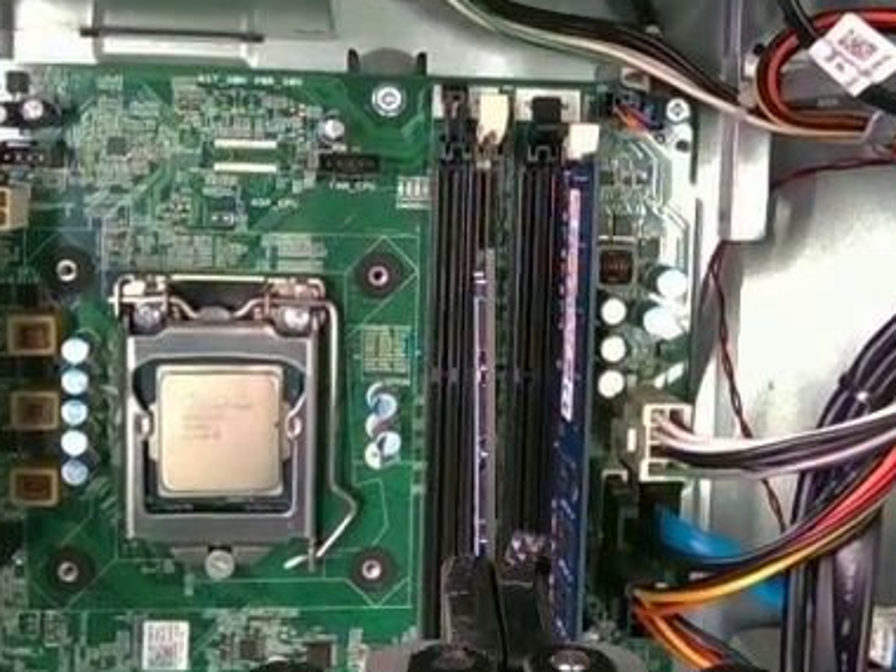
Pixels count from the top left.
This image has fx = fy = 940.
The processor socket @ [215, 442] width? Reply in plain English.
Somewhere near 30mm.
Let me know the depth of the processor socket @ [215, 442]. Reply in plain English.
It's roughly 225mm from the lens.
